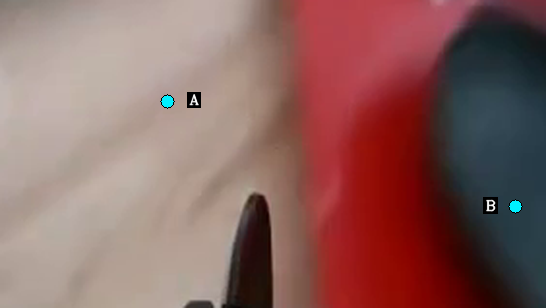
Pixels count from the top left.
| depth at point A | 0.28 metres |
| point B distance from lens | 0.36 metres |
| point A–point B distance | 0.20 metres |
